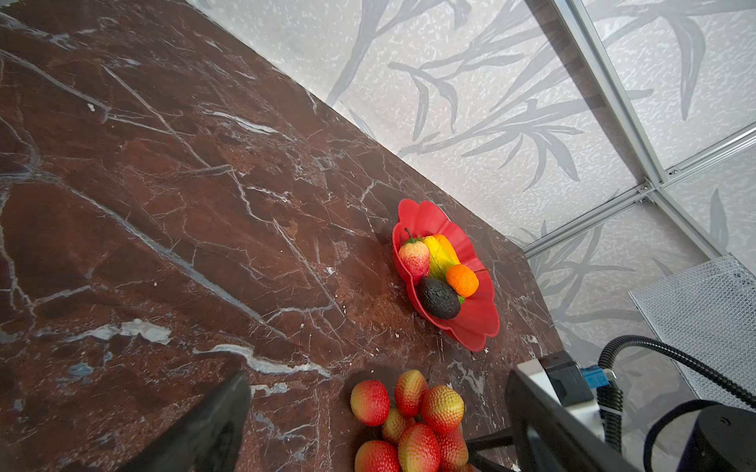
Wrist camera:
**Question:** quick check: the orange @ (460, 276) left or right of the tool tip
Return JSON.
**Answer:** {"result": "right"}

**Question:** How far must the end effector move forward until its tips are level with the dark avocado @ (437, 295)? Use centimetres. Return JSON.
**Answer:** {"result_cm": 24.9}

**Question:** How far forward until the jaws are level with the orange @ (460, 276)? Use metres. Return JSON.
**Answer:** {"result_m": 0.304}

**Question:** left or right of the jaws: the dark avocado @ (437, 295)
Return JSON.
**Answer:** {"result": "right"}

